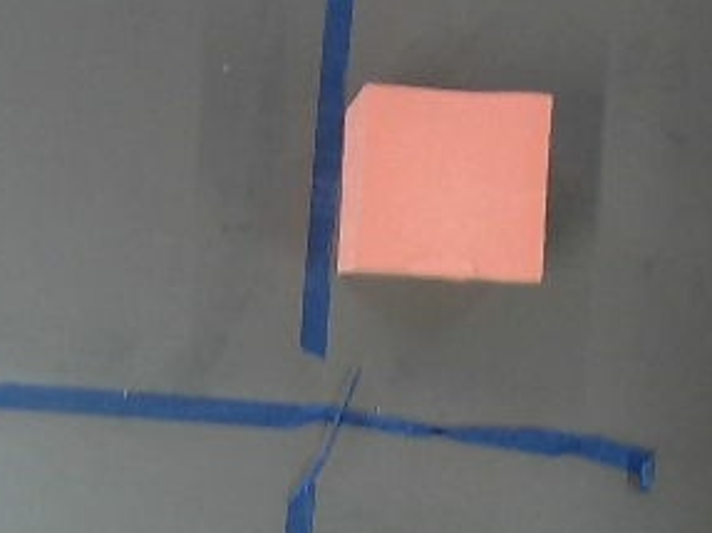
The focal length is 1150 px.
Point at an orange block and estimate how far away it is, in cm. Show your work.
Pixel: (445, 167)
Endpoints: (440, 279), (450, 90)
Span in the image = √((450 - 440)² + (279 - 90)²) = 189 px
Real span ≈ 6.0 cm
Distance = focal length × real span / span in the image = 1150 × 6.0 / 189 = 36.5 cm
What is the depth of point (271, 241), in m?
0.43
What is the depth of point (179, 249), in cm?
43.0
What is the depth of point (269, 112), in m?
0.42
